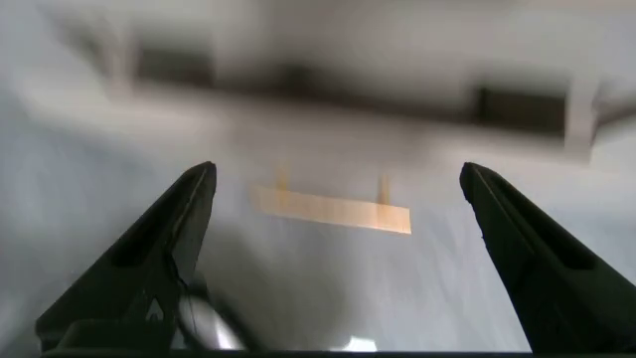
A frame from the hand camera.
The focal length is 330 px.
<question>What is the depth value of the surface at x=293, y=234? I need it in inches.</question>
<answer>27.6 in from the camera.</answer>
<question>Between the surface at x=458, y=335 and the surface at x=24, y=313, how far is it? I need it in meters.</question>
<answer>I'd say 0.934 m.</answer>
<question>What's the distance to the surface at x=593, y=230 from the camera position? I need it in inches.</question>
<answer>Around 26.9 in.</answer>
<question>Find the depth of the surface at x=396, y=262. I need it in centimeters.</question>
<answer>Roughly 69.9 cm from the viewpoint.</answer>
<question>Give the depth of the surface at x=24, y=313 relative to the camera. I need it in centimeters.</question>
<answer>It's 69.4 cm away.</answer>
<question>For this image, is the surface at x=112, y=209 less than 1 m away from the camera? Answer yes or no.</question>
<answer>Yes.</answer>
